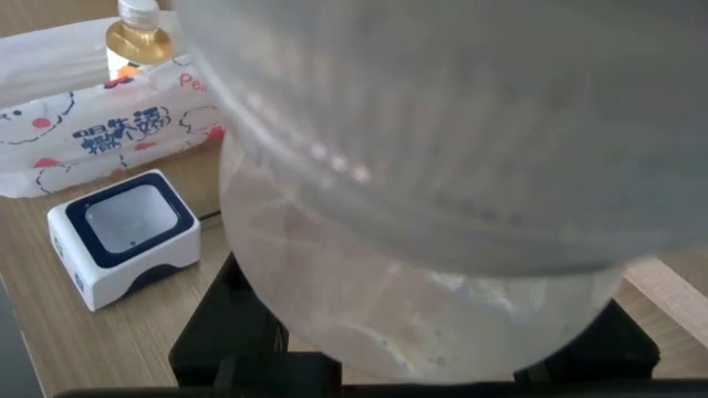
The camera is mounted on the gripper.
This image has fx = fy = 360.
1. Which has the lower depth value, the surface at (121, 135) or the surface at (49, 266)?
The surface at (121, 135) and the surface at (49, 266) differ in depth, and the closer of them is the surface at (49, 266).
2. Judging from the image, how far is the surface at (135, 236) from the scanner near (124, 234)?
The 3D distance between the surface at (135, 236) and the scanner near (124, 234) comes to 1 centimeter.
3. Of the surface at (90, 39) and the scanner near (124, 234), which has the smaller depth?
Comparing how far the surface at (90, 39) and the scanner near (124, 234) are from the camera, the nearer is the scanner near (124, 234).
